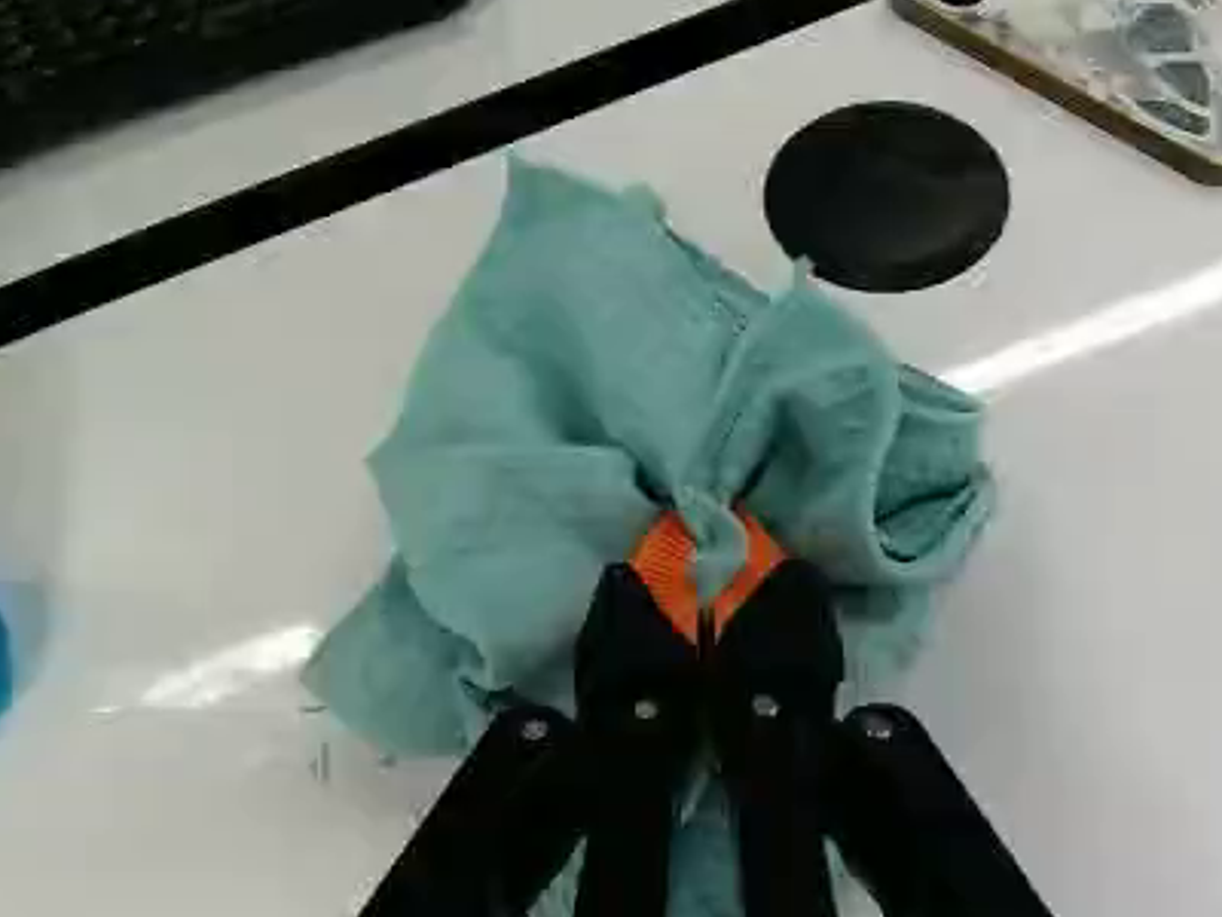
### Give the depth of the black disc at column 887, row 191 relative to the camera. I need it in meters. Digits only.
0.274

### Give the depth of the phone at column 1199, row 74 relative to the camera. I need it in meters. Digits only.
0.269

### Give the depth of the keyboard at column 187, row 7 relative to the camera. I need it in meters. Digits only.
0.318

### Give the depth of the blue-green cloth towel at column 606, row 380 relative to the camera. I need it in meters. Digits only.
0.151

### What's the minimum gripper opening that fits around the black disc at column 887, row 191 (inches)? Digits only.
3.5

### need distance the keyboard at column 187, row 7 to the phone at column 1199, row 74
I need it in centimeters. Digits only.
41.7

